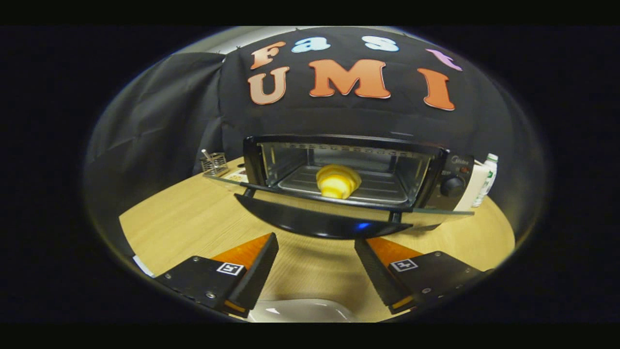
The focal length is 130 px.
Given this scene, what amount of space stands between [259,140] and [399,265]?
251mm

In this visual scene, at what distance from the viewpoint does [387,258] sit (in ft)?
0.257

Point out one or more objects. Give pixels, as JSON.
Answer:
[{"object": "bottle", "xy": [489, 180]}, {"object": "small wire basket", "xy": [214, 163]}, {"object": "white dish", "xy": [300, 311]}, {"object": "table", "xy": [184, 218]}, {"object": "yellow croissant-like pastry", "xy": [338, 181]}, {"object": "black toaster oven", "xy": [450, 167]}]

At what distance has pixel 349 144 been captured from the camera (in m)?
0.165

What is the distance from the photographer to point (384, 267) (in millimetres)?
68

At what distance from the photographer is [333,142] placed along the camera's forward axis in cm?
17.0

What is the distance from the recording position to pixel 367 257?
0.311 ft

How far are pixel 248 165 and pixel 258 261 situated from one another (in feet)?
0.645

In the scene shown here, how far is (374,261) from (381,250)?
0.017m

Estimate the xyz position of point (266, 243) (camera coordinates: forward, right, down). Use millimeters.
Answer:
(117, -47, 62)

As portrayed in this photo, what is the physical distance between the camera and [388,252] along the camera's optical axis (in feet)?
0.283

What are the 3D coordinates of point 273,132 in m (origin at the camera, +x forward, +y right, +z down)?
(0.644, -0.211, -0.285)

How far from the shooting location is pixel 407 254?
74 millimetres

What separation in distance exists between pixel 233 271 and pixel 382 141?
21.5 centimetres

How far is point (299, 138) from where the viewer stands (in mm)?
182
